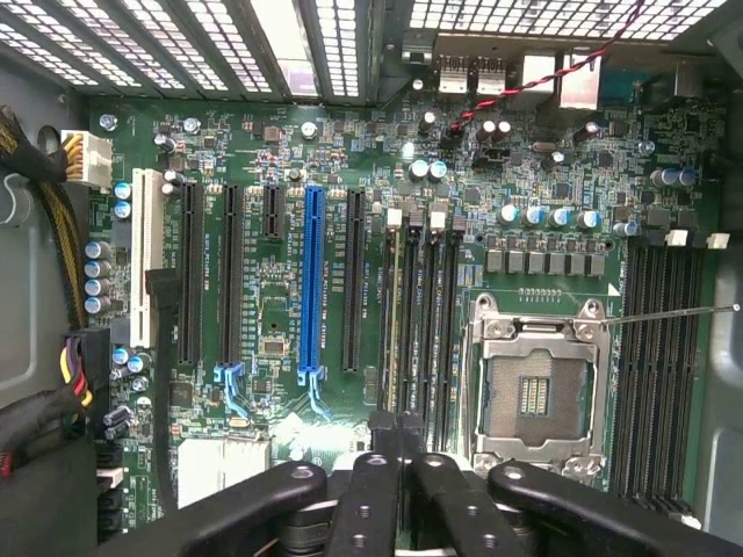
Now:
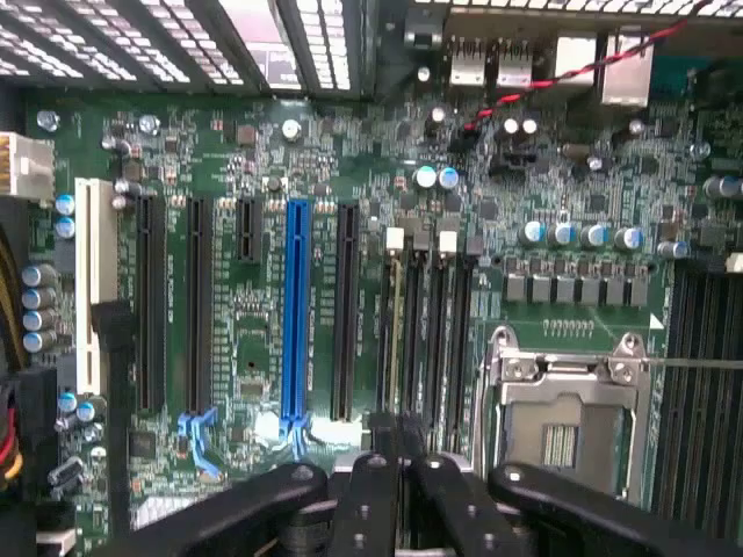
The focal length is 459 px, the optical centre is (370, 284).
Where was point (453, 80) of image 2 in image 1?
[441, 89]
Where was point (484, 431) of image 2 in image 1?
[470, 382]
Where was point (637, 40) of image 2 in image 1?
[586, 57]
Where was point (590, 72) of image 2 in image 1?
[549, 82]
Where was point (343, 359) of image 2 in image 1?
[351, 321]
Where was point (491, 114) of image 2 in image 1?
[472, 116]
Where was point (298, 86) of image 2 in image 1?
[315, 94]
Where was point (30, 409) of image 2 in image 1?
[92, 359]
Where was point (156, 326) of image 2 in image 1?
[195, 293]
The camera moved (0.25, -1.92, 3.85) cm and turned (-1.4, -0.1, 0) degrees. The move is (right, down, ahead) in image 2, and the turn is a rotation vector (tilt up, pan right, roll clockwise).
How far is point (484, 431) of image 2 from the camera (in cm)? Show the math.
In image 1: (470, 382)
Lens distortion: small
With the camera's turn undone = (470, 382) rotated by (1.4, 0.1, 0) degrees = (470, 370)
Disparity in y = 370 - 431 = -61 px
Pixels from centre = 370 - 284 = 86 px
Depth = (focal length * move down - pixels from centre * move ahead) / disparity = (459 * (-1.92) - 86 * 3.85) / (-61) = (-881.28 - 331.1) / (-61) = -1212.38 / (-61) = 19.9 cm
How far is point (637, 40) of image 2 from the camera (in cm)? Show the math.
In image 1: (586, 57)
Lens distortion: small
With the camera's turn undone = (586, 57) rotated by (1.4, 0.1, 0) degrees = (590, 43)
Disparity in x = 590 - 637 = -47 px
Pixels from centre = 590 - 370 = 220 px
Depth = (focal length * move right - pixels from centre * move ahead) / disparity = (459 * 0.25 - 220 * 3.85) / (-47) = (114.75 - 847) / (-47) = -732.25 / (-47) = 15.6 cm
